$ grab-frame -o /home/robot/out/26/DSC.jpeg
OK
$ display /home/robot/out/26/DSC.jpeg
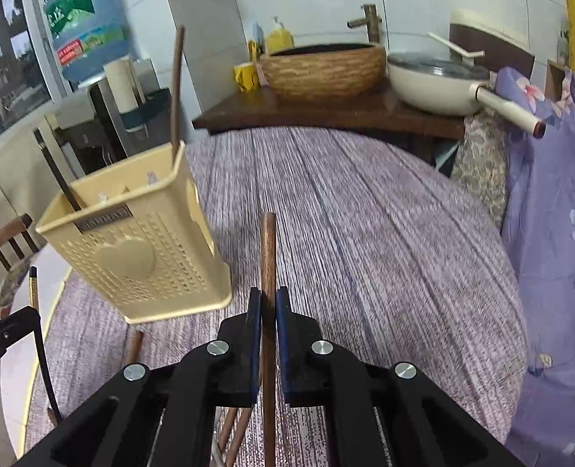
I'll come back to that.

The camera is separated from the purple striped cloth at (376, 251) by 290 millimeters.
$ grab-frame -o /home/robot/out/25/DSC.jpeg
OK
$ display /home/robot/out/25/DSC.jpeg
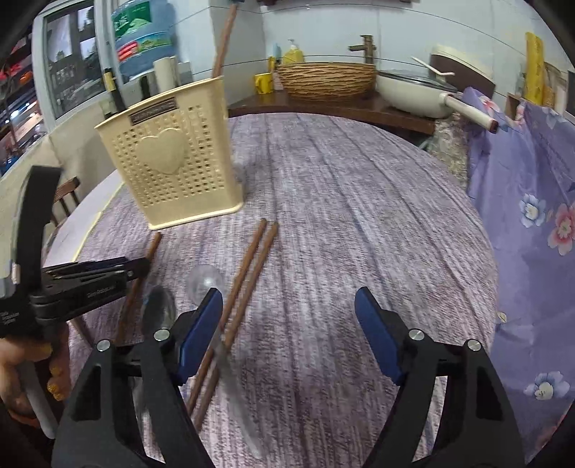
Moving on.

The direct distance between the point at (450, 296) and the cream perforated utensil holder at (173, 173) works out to 299 millimeters.
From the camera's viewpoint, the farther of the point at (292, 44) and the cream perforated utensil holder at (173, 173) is the point at (292, 44).
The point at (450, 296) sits 152 millimeters from the camera.
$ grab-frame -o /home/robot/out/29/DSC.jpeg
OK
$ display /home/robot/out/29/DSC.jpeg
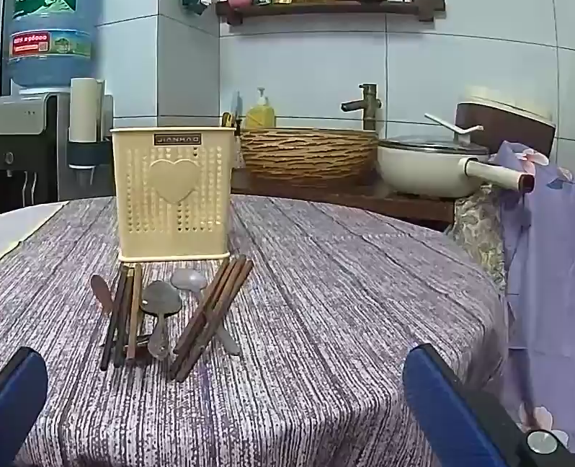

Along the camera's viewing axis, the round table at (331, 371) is 296 millimeters out.
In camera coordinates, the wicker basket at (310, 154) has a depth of 1060 millimeters.
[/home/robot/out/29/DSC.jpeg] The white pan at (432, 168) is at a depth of 940 millimeters.
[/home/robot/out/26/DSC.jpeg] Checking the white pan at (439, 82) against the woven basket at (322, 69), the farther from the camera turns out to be the woven basket.
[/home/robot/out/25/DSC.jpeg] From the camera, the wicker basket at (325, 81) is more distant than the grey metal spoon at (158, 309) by 418 millimeters.
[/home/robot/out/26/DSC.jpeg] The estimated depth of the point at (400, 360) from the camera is 199 millimeters.
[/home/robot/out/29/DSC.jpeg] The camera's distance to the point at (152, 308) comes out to 365 millimeters.
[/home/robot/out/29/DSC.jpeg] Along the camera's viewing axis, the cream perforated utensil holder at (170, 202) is 492 millimeters out.
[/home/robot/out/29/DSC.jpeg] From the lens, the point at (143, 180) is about 477 millimeters away.
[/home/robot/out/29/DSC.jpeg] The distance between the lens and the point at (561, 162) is 1253 millimeters.
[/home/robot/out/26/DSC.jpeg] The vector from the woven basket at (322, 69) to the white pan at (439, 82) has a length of 285 millimeters.
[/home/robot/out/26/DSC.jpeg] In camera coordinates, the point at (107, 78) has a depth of 563 millimeters.
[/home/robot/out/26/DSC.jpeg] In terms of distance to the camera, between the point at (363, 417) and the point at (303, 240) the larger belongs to the point at (303, 240).
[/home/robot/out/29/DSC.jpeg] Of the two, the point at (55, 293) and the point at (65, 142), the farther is the point at (65, 142).
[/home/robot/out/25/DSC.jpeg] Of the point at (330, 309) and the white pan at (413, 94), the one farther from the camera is the white pan at (413, 94).
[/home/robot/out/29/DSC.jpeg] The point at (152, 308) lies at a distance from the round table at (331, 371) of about 165 millimeters.
